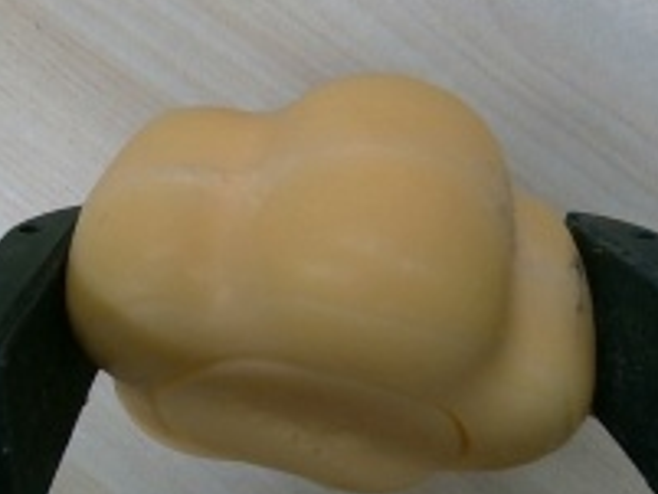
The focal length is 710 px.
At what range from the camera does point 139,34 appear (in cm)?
15.4

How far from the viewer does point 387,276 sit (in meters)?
0.07

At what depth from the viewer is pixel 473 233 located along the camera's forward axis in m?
0.07

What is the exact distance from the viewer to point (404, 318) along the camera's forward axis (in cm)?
6.9

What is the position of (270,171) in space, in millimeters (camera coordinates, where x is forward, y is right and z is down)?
(76, -6, -8)

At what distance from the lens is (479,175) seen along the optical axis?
7.6cm

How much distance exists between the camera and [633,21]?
145mm

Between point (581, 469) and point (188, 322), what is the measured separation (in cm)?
10.8

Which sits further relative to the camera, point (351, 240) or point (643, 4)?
point (643, 4)

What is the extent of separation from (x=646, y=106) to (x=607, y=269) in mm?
72

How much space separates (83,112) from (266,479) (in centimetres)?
9.1

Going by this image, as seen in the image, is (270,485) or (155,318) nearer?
(155,318)

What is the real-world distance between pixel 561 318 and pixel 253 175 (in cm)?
4.0

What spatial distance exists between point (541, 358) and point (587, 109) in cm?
8.1

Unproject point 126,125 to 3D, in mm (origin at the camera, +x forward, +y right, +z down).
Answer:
(155, -46, -27)

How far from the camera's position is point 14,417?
68 millimetres

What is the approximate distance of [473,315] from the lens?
2.82 inches

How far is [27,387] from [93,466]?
0.322 feet

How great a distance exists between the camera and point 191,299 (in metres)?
0.07

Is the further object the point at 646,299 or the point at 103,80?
the point at 103,80

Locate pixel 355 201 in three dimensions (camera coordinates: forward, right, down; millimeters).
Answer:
(71, 2, -5)
